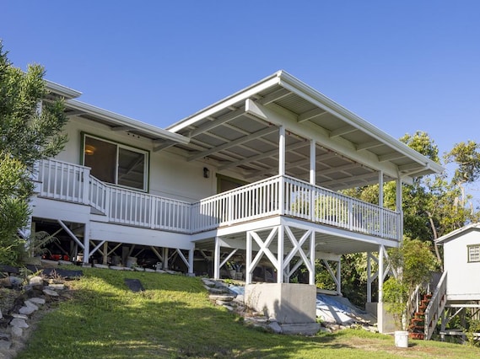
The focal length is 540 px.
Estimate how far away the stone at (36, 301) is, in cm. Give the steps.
Endpoints: (28, 299), (45, 302)
True size ≈ 28.6 cm
Size in the image = sqrt((45 - 28)^2 + (302 - 299)^2) = 17 px
Distance from the camera = focal length * true size / size in the image = 540 * 28.6 / 17 = 908.5 cm
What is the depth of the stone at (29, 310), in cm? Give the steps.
Endpoints: (19, 308), (36, 310)
True size ≈ 26.6 cm
Size in the image = sqrt((36 - 19)^2 + (310 - 308)^2) = 17 px
Distance from the camera = focal length * true size / size in the image = 540 * 26.6 / 17 = 844.9 cm
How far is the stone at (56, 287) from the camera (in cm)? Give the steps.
Endpoints: (45, 287), (65, 286)
True size ≈ 36.0 cm
Size in the image = sqrt((65 - 45)^2 + (287 - 286)^2) = 20 px
Distance from the camera = focal length * true size / size in the image = 540 * 36.0 / 20 = 972.0 cm
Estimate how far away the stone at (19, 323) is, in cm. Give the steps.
Endpoints: (10, 322), (28, 326)
True size ≈ 26.9 cm
Size in the image = sqrt((28 - 10)^2 + (326 - 322)^2) = 18 px
Distance from the camera = focal length * true size / size in the image = 540 * 26.9 / 18 = 807.0 cm
